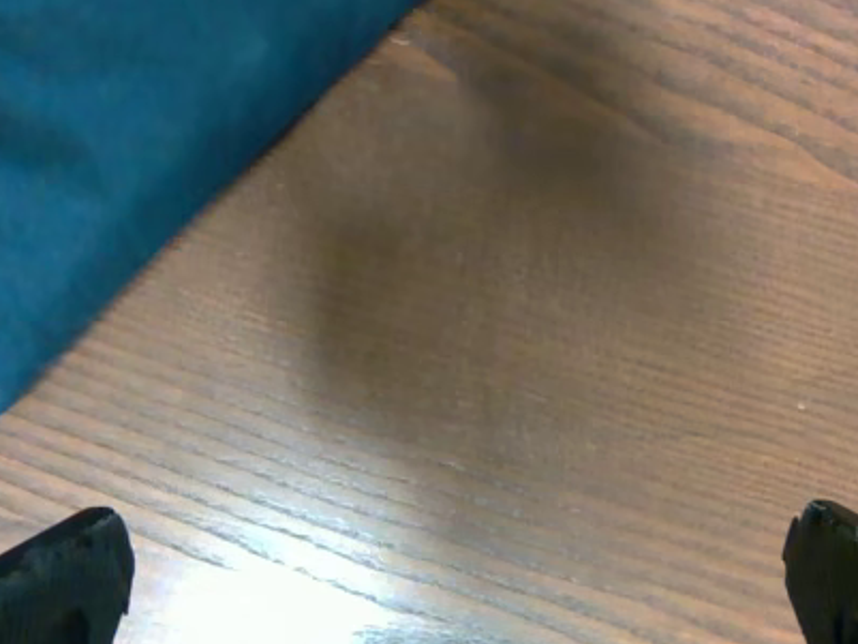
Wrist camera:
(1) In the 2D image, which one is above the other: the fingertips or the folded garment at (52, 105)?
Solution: the folded garment at (52, 105)
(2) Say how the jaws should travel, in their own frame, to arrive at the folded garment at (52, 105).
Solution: left by 4.7 in, then up by 1.3 in, then forward by 5.3 in
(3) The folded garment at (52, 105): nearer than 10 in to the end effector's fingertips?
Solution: yes
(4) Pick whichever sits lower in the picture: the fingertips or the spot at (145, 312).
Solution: the fingertips
